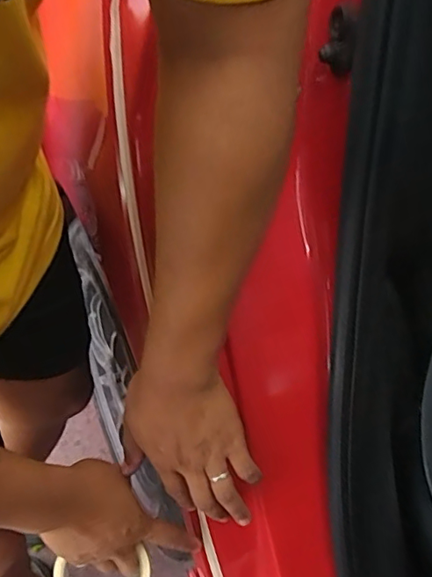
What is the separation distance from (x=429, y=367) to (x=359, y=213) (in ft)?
0.78

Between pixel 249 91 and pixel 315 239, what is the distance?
0.681 feet

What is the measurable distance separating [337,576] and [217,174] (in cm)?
42.7

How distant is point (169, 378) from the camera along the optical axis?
41.8cm

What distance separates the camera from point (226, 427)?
1.463ft

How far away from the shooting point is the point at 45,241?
20.80 inches

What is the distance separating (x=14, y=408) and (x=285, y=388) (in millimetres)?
364

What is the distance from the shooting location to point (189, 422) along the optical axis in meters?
0.43

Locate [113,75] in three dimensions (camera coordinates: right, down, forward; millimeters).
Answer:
(-88, -175, 492)

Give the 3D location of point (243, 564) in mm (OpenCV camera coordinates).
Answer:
(30, 299, 530)

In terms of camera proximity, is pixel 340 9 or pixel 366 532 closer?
pixel 340 9

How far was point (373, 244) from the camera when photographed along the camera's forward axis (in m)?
0.46

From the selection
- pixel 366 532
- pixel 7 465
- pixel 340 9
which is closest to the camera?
pixel 7 465

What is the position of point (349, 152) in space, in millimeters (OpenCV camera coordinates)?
(105, -101, 444)

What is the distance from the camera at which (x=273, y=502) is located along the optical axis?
1.663 feet

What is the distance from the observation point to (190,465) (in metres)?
0.45

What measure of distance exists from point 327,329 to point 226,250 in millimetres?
185

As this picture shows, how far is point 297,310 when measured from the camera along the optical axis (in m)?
0.50

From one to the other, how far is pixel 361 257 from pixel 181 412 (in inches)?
7.87

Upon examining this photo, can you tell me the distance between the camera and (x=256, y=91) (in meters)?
0.31

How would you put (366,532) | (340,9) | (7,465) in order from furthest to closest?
(366,532)
(340,9)
(7,465)
